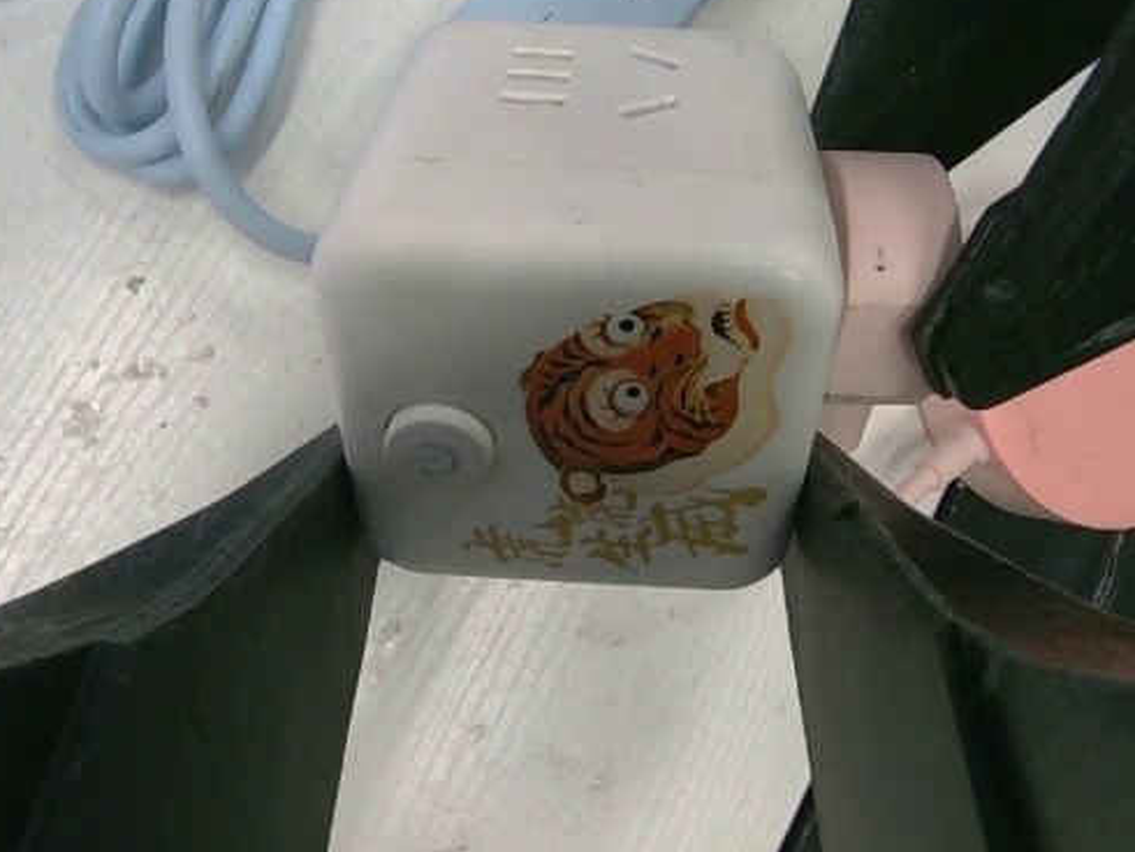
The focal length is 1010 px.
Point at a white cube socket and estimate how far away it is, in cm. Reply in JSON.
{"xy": [580, 269], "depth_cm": 10.1}
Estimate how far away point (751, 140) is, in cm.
11.6
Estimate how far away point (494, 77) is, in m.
0.124
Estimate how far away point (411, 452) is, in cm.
11.4
